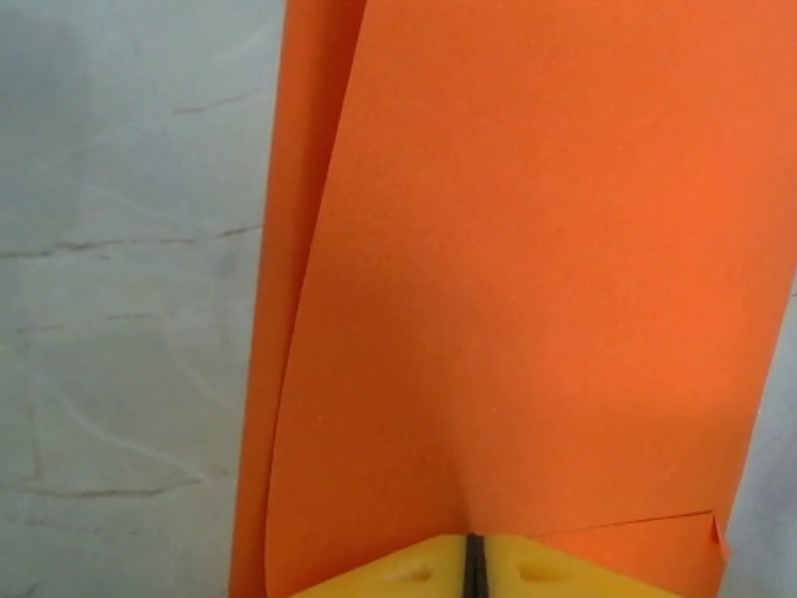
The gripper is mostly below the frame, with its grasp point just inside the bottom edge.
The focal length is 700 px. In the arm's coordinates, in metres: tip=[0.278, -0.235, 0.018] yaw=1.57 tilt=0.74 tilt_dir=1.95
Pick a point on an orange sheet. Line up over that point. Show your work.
Orange sheet: at (588, 109)
Spot straight below the gripper: (463, 563)
Error right in the picture ≈ 0.020 m
Error up in the picture ≈ 0.060 m
Picture right, in the arm's axes = (cos(yaw), sin(yaw)) = (cos(1.57), sin(1.57)) = (0.001, 1.000)
Picture up, in the arm's axes = (-sin(yaw), cos(yaw)) = (-1.000, 0.001)
Move = error right · picture right + error up · picture up = 0.020 · (0.001, 1.000) + 0.060 · (-1.000, 0.001) = (-0.060, 0.020) m
New position = tip + move = (0.278, -0.235) + (-0.060, 0.020) = (0.218, -0.215) m
Distance to move = √((-0.060)² + 0.020²) = 0.063 m
Lined up before moving (within 0.02 m)? 0.063 ≥ 0.02, so no
